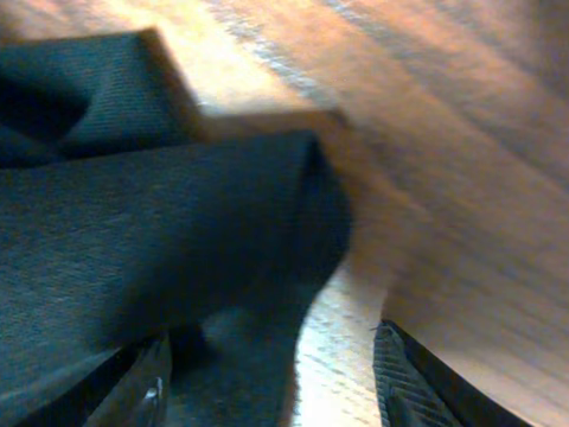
Question: If you measured straight from the spot at pixel (481,282) to the spot at pixel (477,240) with a ruler, what would you get? Measure in cm. Just the number.
Answer: 1.1

Question: Tell me how far into the scene the spot at pixel (101,180) sits, measured from the camera. Measure in cm. Just the number.
Answer: 8.6

Question: How far is the spot at pixel (146,125) located from the spot at pixel (404,133)? Measure in cm. Just the number.
Answer: 6.0

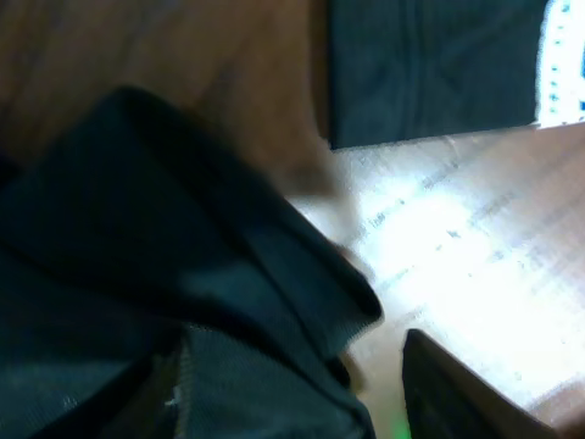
Question: If you measured straight from the spot at pixel (444,38) to the spot at pixel (429,320) with a ruler, what would you get? Measure in cm. Just the number.
Answer: 8.3

Question: Tell me how far into the scene the spot at pixel (255,362) sits, measured from the camera. Measure in cm. Just the number.
Answer: 11.0

Question: How far is the spot at pixel (255,362) located from the spot at pixel (255,293)? Measure in cm. Just the number.
Answer: 2.2

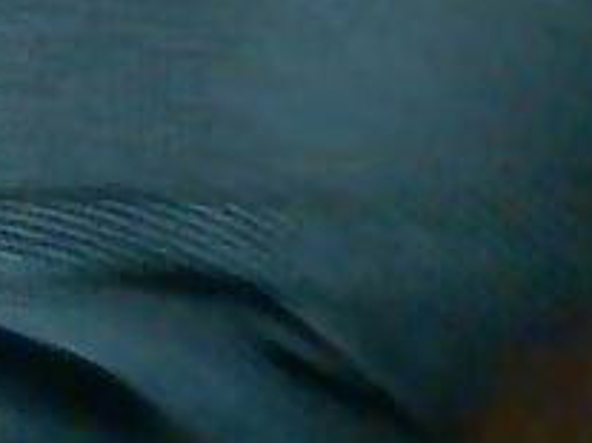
Question: If you measured straight from the spot at pixel (135,361) to the spot at pixel (304,210) with a ruler, what would you get? Measure in cm. Just the number.
Answer: 1.9

Question: Tell me how far into the scene the spot at pixel (304,210) sits, measured from the camera. Measure in cm. Just the number.
Answer: 7.6

Question: How far is the spot at pixel (544,441) located from the spot at pixel (132,238)? Measure in cm. Just the number.
Answer: 4.6

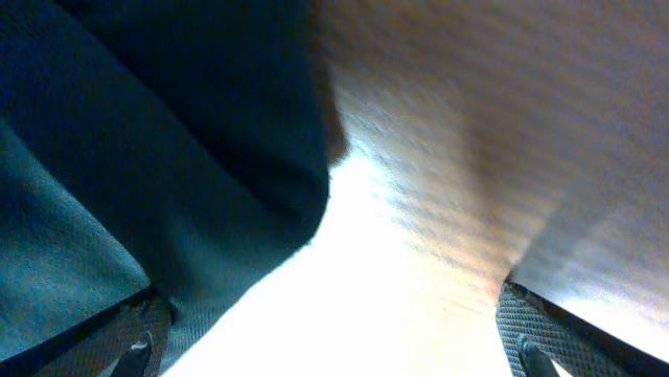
Question: If you measured straight from the spot at pixel (497,124) to the spot at pixel (367,42) with a ruler, what would you get? Measure in cm. Just the number.
Answer: 3.3

Question: Tell me how far into the scene the spot at pixel (379,104) sits, measured from the camera. Measure in cm. Just the number.
Answer: 7.4

Question: How far is the spot at pixel (150,334) located from the spot at pixel (429,120)? Measure in cm. Just the number.
Answer: 8.5

